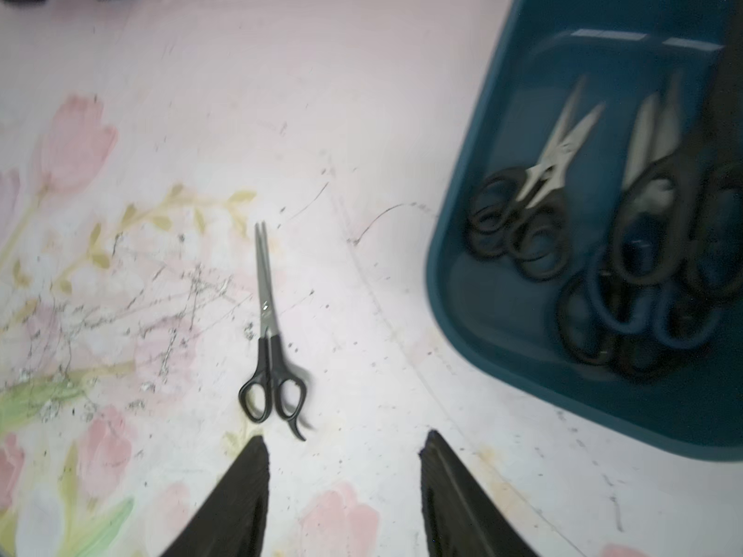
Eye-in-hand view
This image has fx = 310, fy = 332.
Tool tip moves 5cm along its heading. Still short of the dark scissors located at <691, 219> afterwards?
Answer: yes
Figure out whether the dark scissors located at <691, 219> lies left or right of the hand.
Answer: right
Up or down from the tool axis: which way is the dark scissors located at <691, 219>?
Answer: up
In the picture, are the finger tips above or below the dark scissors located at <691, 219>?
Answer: below
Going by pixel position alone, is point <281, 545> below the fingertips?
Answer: yes
